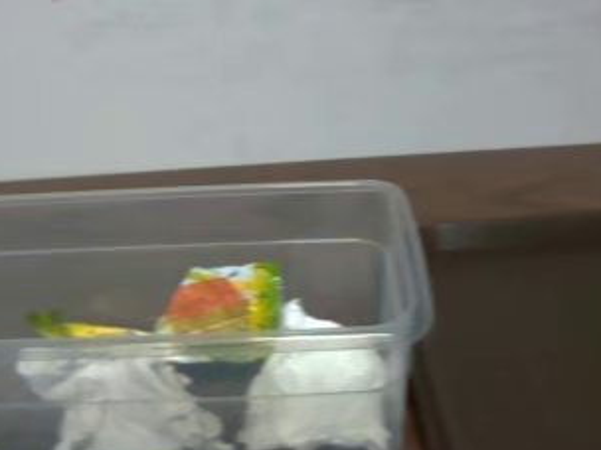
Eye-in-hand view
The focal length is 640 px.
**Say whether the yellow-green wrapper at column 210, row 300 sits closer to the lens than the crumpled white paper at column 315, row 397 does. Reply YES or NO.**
NO

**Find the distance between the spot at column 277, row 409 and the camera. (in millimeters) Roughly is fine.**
265 mm

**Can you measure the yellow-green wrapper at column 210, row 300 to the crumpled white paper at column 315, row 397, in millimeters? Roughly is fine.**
85 mm

